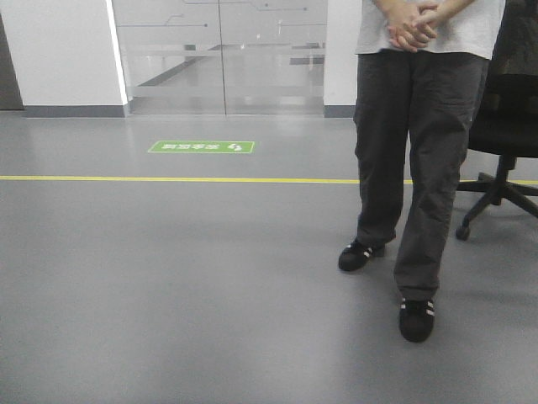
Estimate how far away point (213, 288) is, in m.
1.541
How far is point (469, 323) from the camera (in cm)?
133.5
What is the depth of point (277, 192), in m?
2.303
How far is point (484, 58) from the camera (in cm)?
112.8
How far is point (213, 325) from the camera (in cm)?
137.7
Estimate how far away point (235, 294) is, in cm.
151.7
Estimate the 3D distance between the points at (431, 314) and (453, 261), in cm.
37.1
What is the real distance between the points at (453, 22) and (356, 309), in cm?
92.4
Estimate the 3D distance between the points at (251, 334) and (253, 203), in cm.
93.7
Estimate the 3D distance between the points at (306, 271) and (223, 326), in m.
0.413
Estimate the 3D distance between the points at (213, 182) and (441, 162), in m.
1.612
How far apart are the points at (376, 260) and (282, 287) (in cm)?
41.9
